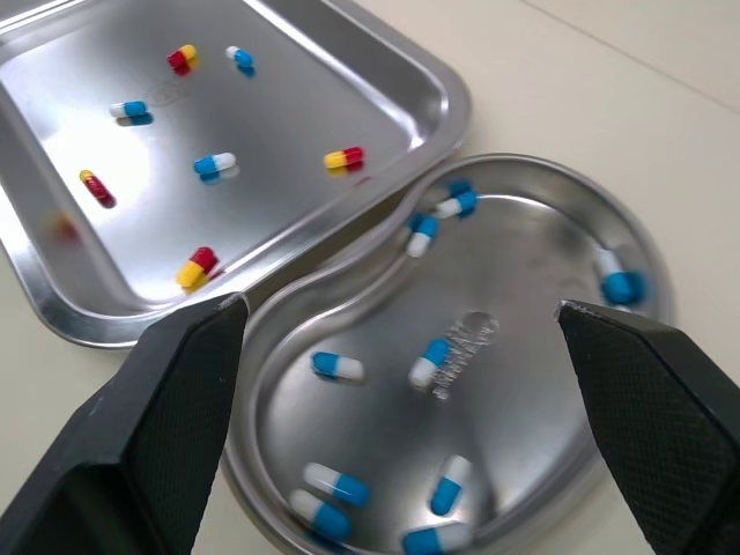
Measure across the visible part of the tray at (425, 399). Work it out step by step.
Actual size ≈ 17.2 cm
Opposite edges: (261, 527), (642, 231)
Apparent size = √((642 - 261)² + (527 - 231)²) = 482 px
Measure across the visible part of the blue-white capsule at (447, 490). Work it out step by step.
Actual size ≈ 2.1 cm
Opposite edges: (437, 513), (462, 457)
Apparent size = √((462 - 437)² + (513 - 457)²) = 61 px
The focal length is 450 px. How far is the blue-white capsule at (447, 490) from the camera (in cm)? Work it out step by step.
Depth = focal length × actual size / apparent size = 450 × 2.1 / 61 = 15.5 cm
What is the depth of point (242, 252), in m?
0.21
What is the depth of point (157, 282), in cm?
20.0
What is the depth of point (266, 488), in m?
0.15
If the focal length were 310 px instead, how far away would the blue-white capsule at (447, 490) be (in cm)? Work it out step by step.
Depth = focal length × actual size / apparent size = 310 × 2.1 / 61 = 10.7 cm
